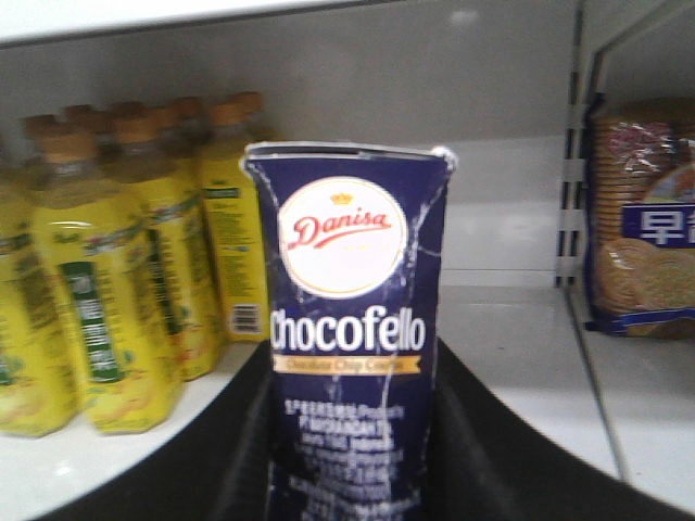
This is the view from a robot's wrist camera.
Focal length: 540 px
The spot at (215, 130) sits 444 millimeters from the camera.
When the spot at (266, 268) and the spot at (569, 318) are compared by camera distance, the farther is the spot at (569, 318).
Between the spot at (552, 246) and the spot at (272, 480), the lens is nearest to the spot at (272, 480).
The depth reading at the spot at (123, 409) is 383 millimeters.
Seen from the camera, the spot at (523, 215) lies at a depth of 521 millimeters.
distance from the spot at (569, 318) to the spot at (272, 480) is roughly 445 millimeters
